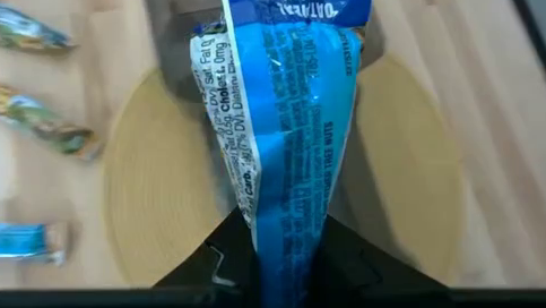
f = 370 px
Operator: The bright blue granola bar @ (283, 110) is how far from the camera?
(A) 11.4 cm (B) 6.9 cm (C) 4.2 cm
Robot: B
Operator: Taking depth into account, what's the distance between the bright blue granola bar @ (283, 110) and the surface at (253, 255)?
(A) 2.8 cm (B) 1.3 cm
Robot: A
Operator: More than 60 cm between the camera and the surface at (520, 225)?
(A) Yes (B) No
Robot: B
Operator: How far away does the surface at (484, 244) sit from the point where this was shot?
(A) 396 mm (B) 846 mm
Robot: A
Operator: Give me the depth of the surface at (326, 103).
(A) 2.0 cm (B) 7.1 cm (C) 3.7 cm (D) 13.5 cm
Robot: B
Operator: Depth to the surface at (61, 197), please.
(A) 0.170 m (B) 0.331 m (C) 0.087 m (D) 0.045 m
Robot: B
